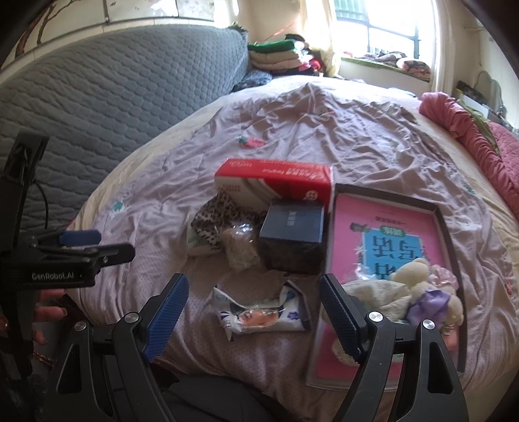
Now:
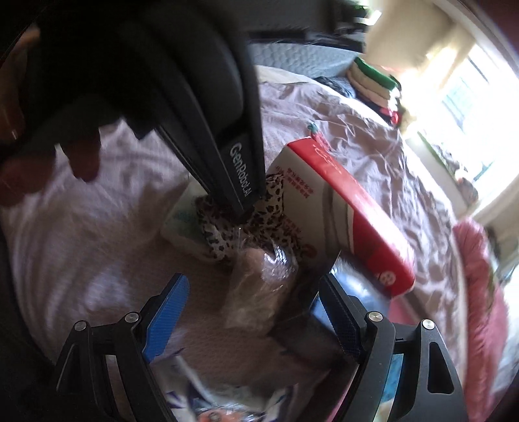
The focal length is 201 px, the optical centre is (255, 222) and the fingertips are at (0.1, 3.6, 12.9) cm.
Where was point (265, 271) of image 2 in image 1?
[234, 235]
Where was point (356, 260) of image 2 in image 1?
[285, 200]
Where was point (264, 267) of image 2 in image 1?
[233, 234]
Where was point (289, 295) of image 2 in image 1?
[257, 241]
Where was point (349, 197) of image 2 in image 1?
[258, 176]
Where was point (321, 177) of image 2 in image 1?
[238, 177]
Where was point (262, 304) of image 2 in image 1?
[245, 251]
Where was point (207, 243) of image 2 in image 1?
[208, 242]
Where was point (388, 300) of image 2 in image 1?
[323, 206]
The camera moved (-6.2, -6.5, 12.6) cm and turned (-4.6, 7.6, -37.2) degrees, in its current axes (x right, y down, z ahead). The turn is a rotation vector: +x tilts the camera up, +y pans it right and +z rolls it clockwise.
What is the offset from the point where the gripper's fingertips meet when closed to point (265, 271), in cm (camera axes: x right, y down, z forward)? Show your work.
Same point in image 1: (234, 235)
Lens distortion: small
Corrected for the turn = (234, 235) rotated by (4.6, -7.6, 37.2) degrees = (210, 196)
Shift in y = 196 - 271 = -75 px
Pixels from centre = 196 - 222 = -26 px
Depth = (focal length · move down - pixels from centre · move ahead) / shift = (201 · (-6.5) - (-26) · 12.6) / (-75) = (-1306.5 - (-327.6)) / (-75) = -978.9 / (-75) = 13.1 cm
Right of the camera = (x - centre x) · depth / focal length = (265 - 255) · 13.1 / 201 = 0.7 cm
Down from the camera = (y - centre y) · depth / focal length = (271 - 222) · 13.1 / 201 = 3.2 cm
From the fingertips = (right, down, depth) - fingertips = (0.7, 3.2, 13.1) - (0.1, 3.6, 12.9) = (0.6, -0.4, 0.2) cm
If I closed now, would that point be between the fingertips? yes
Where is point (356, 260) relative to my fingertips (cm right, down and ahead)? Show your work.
Same point in image 1: (285, 200)
Lens distortion: too large to triangulate
Depth ≈ 15.4 cm
Right of the camera ≈ 8.6 cm
Down from the camera ≈ 3.2 cm
From the fingertips = (right, down, depth) - fingertips = (8.6, 3.2, 15.4) - (0.1, 3.6, 12.9) = (8.5, -0.4, 2.5) cm
If I closed now, would that point be between the fingertips? no
